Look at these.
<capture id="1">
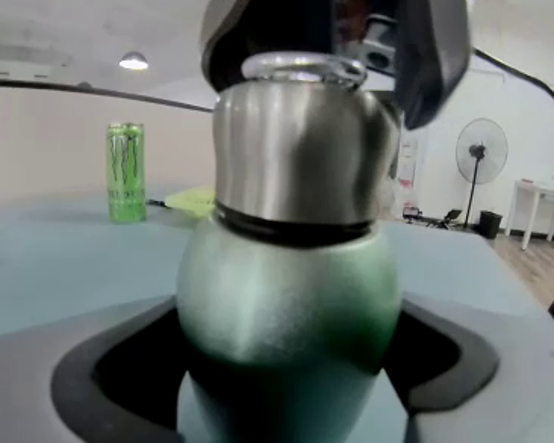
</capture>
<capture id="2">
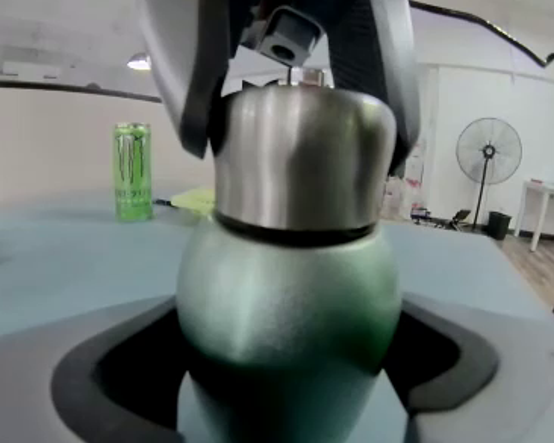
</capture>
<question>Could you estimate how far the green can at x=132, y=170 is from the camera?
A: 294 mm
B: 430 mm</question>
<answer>A</answer>
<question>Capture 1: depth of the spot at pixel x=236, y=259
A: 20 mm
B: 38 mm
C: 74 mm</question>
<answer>C</answer>
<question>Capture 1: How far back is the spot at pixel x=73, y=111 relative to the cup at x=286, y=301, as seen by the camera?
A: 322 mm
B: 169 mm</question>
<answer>A</answer>
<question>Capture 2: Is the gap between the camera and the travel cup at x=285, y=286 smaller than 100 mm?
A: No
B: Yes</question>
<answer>B</answer>
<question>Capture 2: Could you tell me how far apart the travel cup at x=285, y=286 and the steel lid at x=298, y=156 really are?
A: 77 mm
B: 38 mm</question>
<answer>B</answer>
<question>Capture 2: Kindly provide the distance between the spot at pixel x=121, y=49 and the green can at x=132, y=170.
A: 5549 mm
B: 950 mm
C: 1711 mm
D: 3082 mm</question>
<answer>A</answer>
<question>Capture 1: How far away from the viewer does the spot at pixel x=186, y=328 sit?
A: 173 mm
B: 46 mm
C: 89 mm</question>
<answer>C</answer>
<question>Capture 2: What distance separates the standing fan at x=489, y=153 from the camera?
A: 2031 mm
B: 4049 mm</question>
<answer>A</answer>
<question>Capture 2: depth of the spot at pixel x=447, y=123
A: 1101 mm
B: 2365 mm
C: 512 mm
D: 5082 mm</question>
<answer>B</answer>
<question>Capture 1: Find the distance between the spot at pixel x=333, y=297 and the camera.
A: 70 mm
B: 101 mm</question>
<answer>A</answer>
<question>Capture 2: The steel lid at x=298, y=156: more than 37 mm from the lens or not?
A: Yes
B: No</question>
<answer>A</answer>
